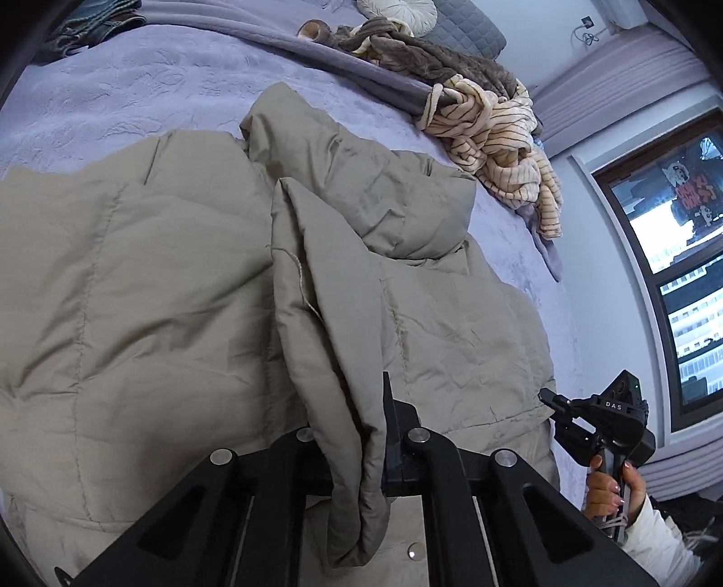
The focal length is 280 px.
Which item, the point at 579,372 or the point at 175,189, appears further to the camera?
the point at 579,372

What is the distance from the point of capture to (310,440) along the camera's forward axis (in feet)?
0.241

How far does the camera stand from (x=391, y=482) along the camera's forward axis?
2.53 inches

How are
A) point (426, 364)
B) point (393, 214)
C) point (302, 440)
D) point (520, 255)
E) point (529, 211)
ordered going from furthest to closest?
point (529, 211)
point (520, 255)
point (393, 214)
point (426, 364)
point (302, 440)

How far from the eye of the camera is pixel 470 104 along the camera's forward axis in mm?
368

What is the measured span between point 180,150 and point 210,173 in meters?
0.029

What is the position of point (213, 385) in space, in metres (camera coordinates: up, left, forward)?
(-0.034, 0.064, 0.104)

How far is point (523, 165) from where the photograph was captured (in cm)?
50.0

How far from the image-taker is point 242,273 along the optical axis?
12.9 cm

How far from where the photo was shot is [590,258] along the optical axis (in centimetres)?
93.1

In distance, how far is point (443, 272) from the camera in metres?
0.248

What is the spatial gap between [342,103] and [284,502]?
1.453ft

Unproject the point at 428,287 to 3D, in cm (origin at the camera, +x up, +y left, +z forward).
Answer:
(1.6, -5.3, 22.3)

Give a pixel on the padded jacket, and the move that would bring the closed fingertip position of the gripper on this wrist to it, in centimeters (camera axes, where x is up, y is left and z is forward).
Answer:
(149, 289), offset (4.3, 9.3, -3.5)

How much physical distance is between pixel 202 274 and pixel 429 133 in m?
0.538

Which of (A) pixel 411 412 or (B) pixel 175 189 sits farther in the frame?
(B) pixel 175 189

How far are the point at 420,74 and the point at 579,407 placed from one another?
1.801 ft

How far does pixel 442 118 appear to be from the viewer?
431 millimetres
